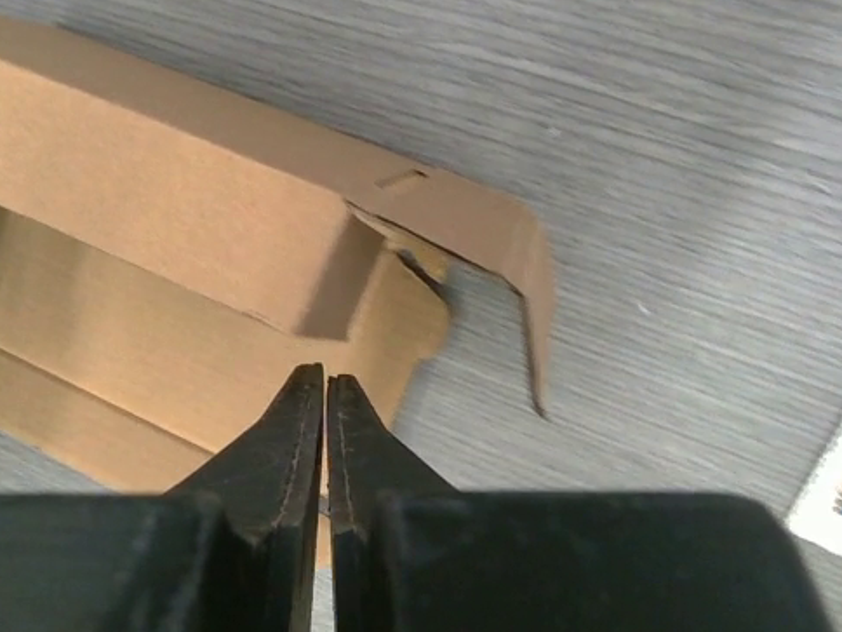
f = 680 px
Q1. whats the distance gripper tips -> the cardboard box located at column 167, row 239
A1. 4.9 cm.

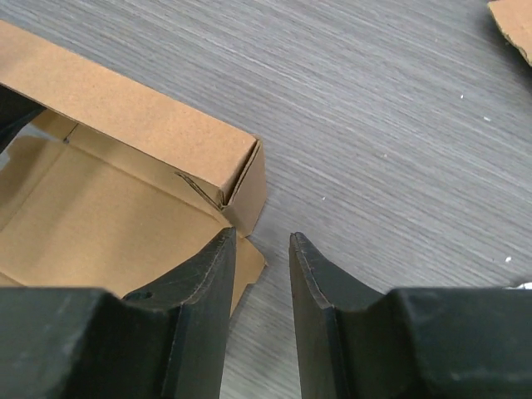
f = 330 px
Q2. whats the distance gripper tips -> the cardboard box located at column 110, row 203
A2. 9.8 cm.

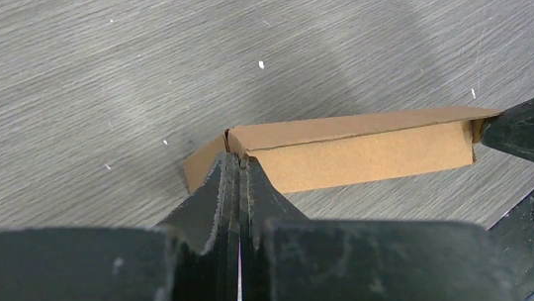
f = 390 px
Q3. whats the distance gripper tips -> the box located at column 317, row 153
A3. 3.3 cm.

